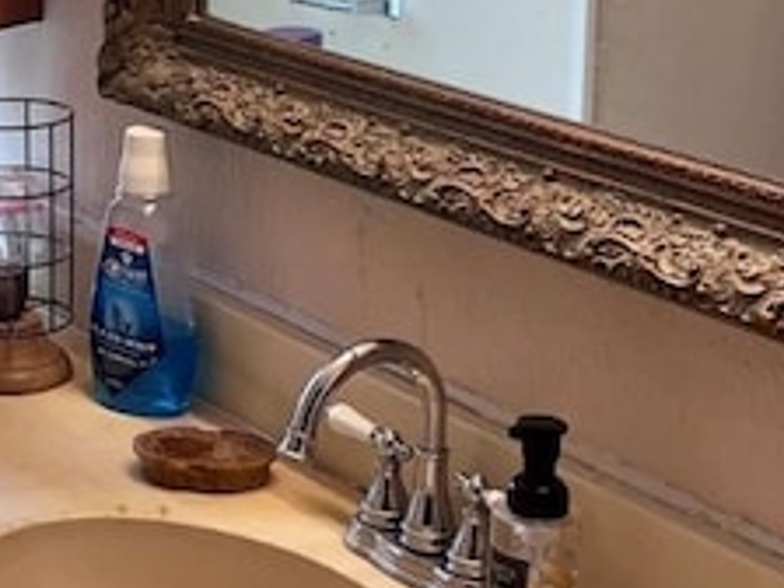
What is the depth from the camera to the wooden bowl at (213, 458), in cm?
174.7
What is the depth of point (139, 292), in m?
1.901
